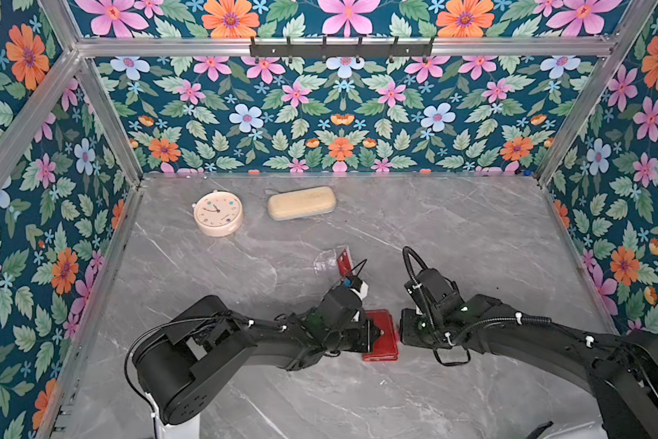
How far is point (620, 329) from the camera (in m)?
0.981
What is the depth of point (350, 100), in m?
1.079
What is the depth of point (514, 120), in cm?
112.6
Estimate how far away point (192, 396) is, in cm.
48.1
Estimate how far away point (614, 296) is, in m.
0.993
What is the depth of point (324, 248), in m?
1.051
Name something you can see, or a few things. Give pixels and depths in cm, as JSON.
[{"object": "pink round clock", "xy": [218, 213], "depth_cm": 111.9}, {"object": "black hook rail", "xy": [326, 51], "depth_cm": 93.8}]
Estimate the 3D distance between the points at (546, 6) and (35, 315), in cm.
122.9
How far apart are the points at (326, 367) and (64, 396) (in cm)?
55.6
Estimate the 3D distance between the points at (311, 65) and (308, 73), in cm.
2.6
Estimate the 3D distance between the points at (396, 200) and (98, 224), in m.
0.788
